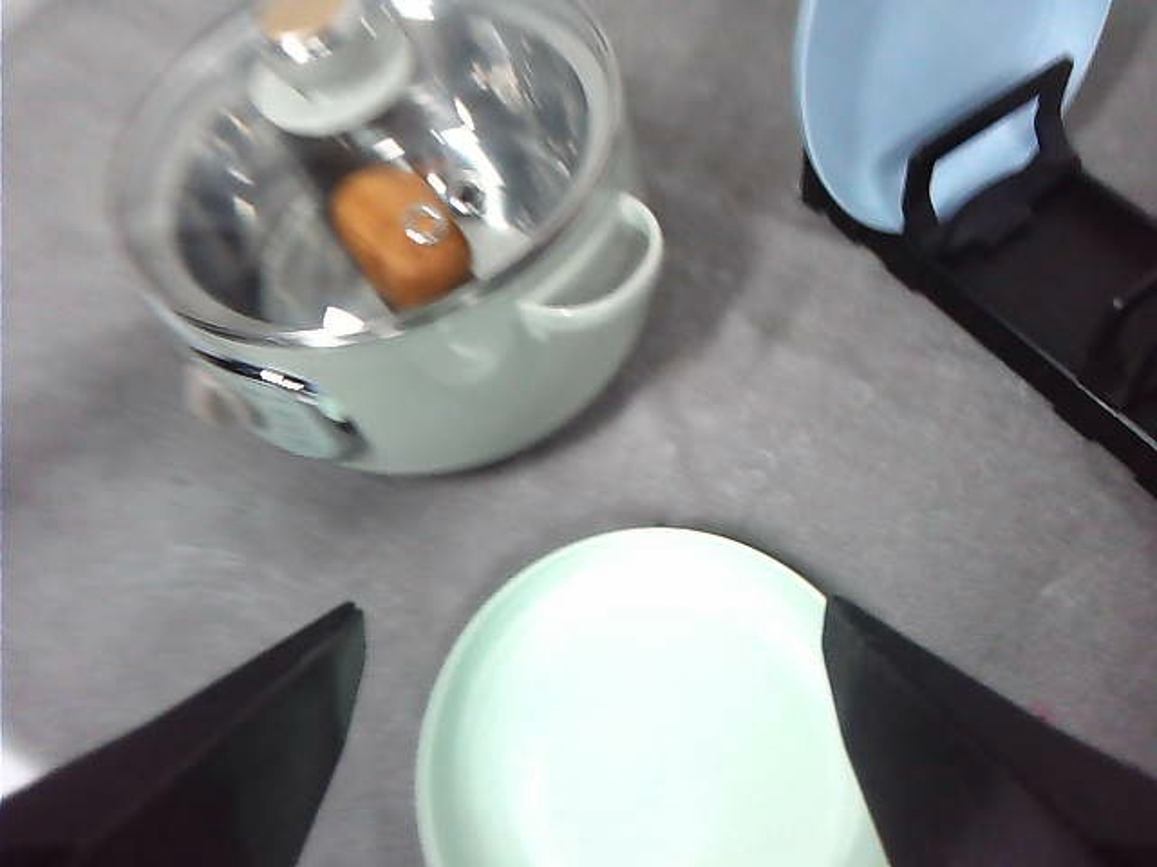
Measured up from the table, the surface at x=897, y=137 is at two inches.
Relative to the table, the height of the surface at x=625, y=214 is five inches.
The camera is fifteen inches above the table.
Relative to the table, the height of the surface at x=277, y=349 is five inches.
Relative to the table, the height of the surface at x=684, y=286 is zero inches.
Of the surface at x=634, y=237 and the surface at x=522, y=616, the surface at x=522, y=616 is lower.
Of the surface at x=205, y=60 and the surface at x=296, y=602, the surface at x=296, y=602 is lower.
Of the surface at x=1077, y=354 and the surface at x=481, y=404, the surface at x=481, y=404 is higher.
